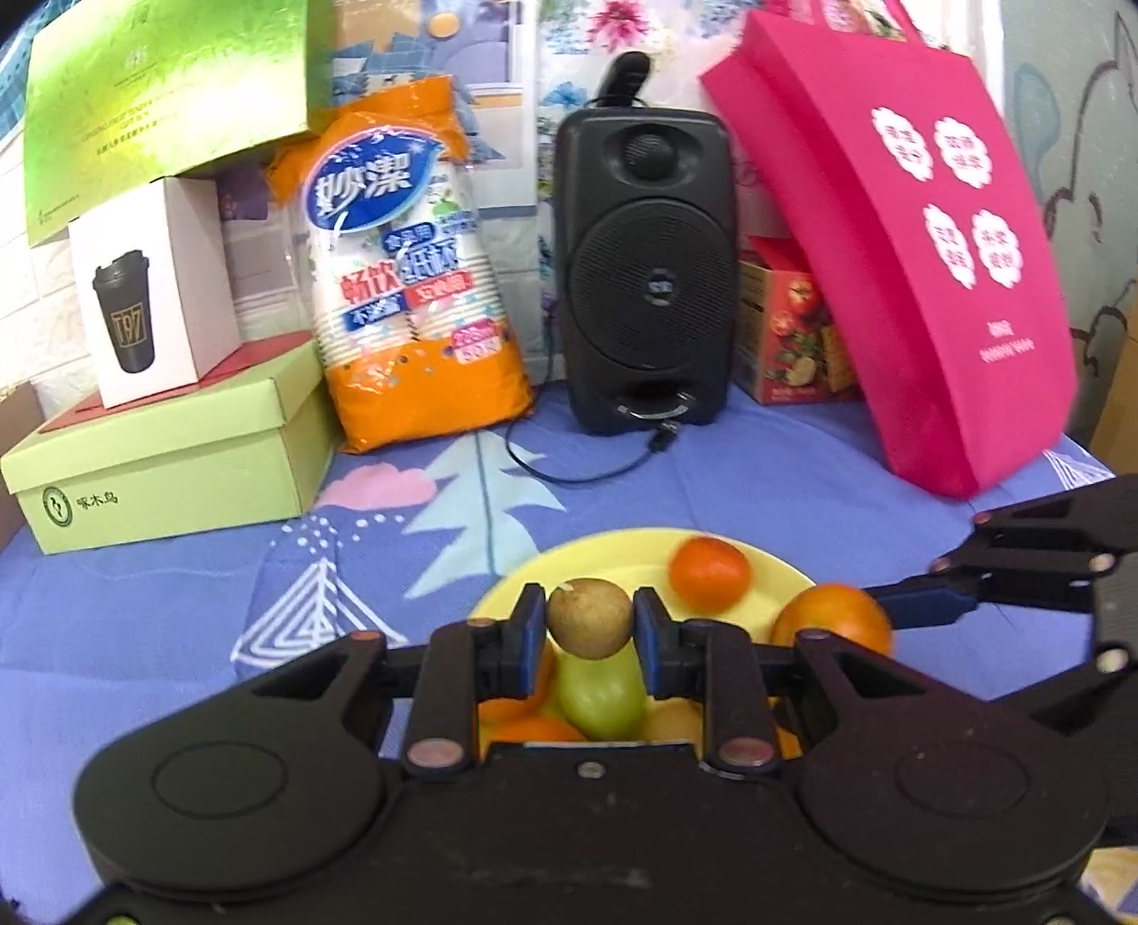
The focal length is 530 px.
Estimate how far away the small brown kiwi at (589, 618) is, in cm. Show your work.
Actual size ≈ 2.3 cm
Endpoints: (586, 659), (592, 578)
Size in the image = √((592 - 586)² + (659 - 578)²) = 81 px
Depth = focal length · actual size / size in the image = 530 · 2.3 / 81 = 15.0 cm
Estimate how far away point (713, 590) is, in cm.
23.5
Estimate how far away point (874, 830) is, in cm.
4.0
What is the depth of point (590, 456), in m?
0.357
